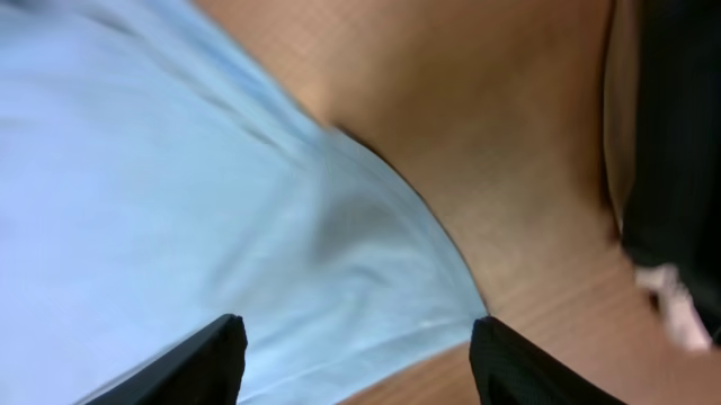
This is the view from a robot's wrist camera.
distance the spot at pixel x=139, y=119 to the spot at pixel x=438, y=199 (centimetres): 16
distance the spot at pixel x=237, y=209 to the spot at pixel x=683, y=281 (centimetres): 21
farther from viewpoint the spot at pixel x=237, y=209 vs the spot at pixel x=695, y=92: spot at pixel x=237, y=209
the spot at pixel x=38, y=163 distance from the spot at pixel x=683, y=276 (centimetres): 32
